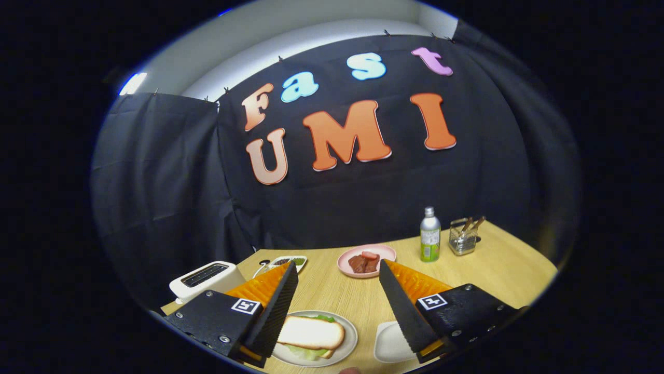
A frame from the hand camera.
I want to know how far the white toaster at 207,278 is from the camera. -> about 27.6 cm
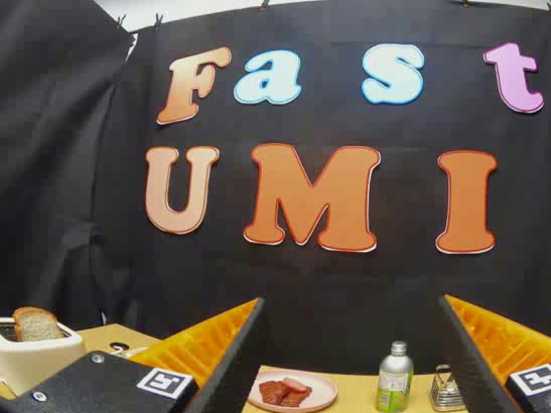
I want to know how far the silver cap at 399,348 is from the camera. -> about 50.5 cm
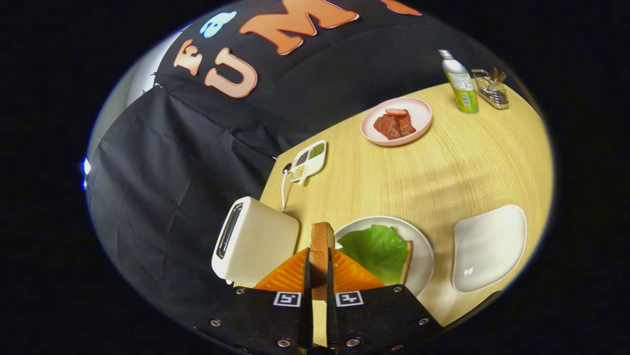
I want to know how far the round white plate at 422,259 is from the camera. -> about 16.9 cm
